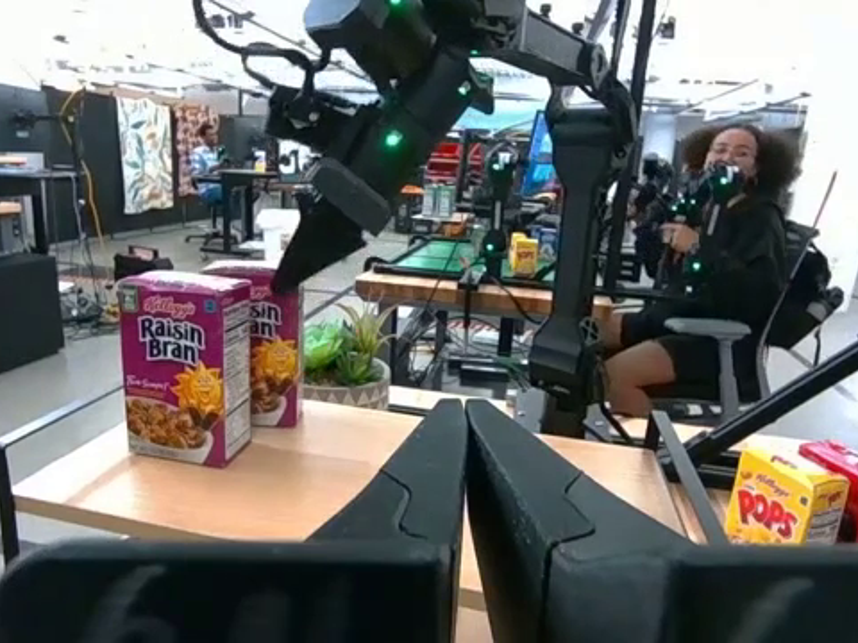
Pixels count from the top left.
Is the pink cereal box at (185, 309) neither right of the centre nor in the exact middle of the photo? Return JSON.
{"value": "yes"}
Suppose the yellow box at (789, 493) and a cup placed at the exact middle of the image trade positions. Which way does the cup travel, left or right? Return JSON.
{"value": "right"}
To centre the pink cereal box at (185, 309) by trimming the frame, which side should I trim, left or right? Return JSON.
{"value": "right"}
